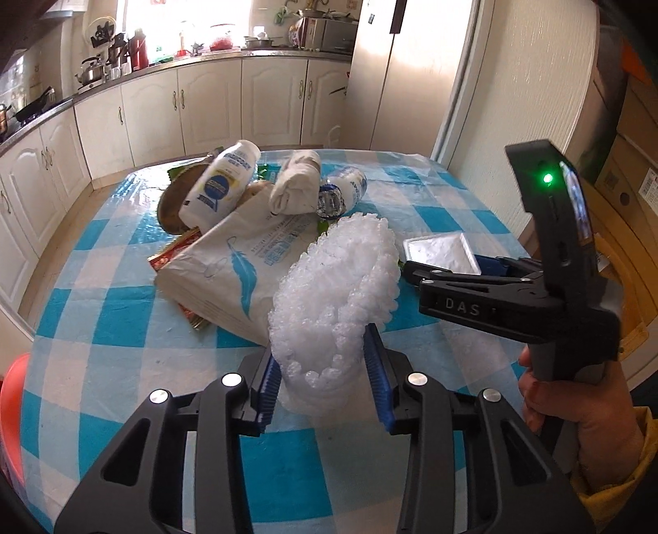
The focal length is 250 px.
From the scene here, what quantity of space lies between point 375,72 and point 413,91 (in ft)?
1.06

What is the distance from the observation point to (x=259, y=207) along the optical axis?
0.20 meters

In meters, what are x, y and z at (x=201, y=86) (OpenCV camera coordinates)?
(-0.755, -1.108, 1.098)

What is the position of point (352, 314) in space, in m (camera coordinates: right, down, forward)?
(0.010, 0.017, 0.091)

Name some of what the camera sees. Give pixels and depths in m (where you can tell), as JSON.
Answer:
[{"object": "brown bowl", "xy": [168, 206], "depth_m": 0.193}, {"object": "flat paper bag", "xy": [230, 262], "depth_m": 0.155}, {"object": "white foam net", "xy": [337, 295]}, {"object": "checked tabletop", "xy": [123, 320], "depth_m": 0.147}]

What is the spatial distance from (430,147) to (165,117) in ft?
5.08

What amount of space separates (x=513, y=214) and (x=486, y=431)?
1.299ft

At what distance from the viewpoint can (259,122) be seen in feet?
4.66

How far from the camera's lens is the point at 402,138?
746 millimetres

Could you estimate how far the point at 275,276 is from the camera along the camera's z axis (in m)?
0.16

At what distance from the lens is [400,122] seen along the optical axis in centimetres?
73.6

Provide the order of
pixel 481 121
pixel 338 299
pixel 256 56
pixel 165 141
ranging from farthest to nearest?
pixel 165 141 → pixel 256 56 → pixel 481 121 → pixel 338 299

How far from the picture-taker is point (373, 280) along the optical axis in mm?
97

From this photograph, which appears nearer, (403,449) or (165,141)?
(403,449)

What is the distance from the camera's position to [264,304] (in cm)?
14.7

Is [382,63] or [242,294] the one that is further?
[382,63]

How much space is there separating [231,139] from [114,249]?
156.5 centimetres

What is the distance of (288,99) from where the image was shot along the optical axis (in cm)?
134.9
